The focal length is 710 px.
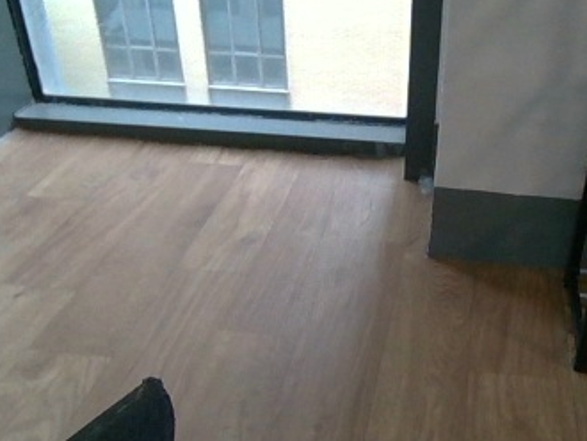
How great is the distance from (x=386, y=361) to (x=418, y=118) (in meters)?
0.548

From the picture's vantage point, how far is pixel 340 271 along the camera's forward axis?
104.1cm

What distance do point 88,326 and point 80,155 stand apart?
60.6cm

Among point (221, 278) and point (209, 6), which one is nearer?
point (221, 278)

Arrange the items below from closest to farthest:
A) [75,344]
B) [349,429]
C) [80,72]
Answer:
[349,429], [75,344], [80,72]

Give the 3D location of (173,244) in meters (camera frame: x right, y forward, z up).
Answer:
(-0.184, 1.146, -0.039)

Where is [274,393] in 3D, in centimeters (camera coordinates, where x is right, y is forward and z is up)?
(-2.0, 82.2, -20.1)

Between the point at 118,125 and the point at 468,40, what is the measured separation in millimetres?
896

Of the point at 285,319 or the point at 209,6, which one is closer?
the point at 285,319

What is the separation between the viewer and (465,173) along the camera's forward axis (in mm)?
953

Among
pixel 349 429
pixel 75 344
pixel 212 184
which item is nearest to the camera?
pixel 349 429

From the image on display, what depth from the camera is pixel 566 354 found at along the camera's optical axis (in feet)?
2.730

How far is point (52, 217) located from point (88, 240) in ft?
0.379

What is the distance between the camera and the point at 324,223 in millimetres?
1178

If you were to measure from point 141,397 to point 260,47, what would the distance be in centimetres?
146.6

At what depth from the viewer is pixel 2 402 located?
85.4 cm

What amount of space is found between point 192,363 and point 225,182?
519 mm

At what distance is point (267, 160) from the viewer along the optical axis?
4.636ft

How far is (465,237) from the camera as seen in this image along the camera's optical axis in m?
1.007

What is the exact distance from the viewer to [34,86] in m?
1.635

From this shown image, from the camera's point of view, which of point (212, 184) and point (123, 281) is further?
point (212, 184)

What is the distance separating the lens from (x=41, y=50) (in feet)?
5.291

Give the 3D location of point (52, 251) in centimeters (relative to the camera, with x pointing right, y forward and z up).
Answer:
(-36.8, 115.4, -5.0)
